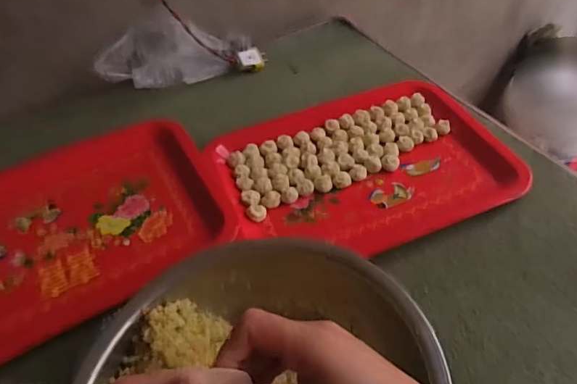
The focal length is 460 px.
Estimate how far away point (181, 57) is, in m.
0.69
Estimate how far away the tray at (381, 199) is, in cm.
60.5
